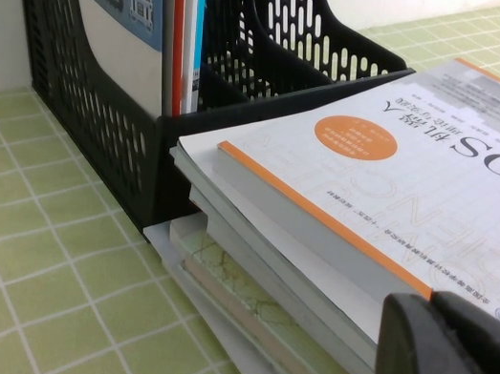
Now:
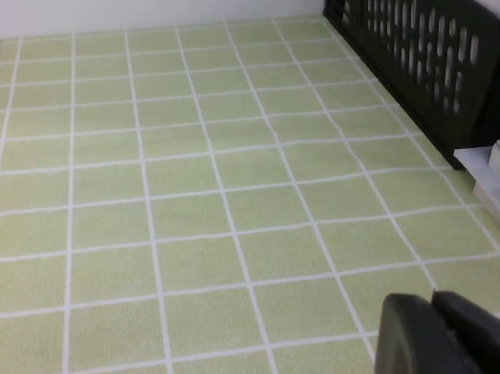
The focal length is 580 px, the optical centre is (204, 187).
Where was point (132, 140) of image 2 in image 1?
out of view
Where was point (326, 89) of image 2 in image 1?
[35, 172]
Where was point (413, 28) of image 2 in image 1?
[100, 115]
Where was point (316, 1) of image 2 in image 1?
[23, 74]
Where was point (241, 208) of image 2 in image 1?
out of view
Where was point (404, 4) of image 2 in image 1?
[90, 93]
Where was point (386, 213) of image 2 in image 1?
[88, 300]
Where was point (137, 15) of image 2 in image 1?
out of view
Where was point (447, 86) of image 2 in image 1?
[132, 171]
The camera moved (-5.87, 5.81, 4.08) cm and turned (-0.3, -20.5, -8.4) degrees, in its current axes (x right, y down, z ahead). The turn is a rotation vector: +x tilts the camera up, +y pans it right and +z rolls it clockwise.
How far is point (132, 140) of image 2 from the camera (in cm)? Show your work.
In image 1: out of view, so can't triangulate
Depth by eye: about 43.0 cm
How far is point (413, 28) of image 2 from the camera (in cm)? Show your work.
In image 1: (100, 115)
Lens distortion: small
With the camera's turn undone = (100, 115) rotated by (0.3, 20.5, 8.4) degrees = (321, 113)
Parallax in x = 321 - 413 = -92 px
Pixels from centre = 321 - 204 = 117 px
Depth = (focal length * move right - pixels from centre * move ahead) / parallax = (580 * (-5.87) - 117 * 4.08) / (-92) = (-3404.6 - 477.36) / (-92) = -3881.96 / (-92) = 42.2 cm
